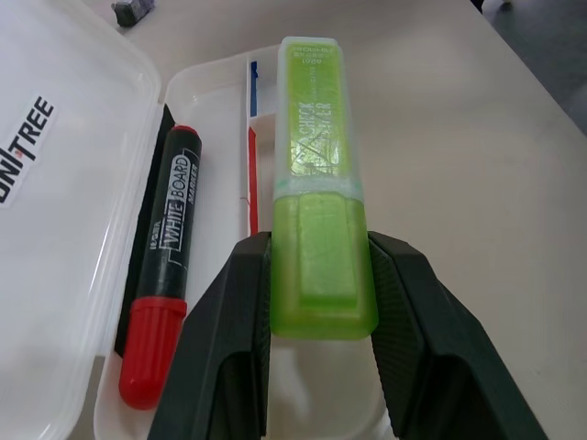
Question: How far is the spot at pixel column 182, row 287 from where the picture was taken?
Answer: About 13.2 cm

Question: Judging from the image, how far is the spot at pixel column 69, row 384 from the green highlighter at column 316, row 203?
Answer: About 9.3 cm

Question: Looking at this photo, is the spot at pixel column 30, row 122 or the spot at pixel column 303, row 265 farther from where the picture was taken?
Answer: The spot at pixel column 30, row 122

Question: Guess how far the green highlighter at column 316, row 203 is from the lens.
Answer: About 10.1 cm

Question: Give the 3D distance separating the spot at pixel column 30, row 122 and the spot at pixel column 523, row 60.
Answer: About 23.1 cm

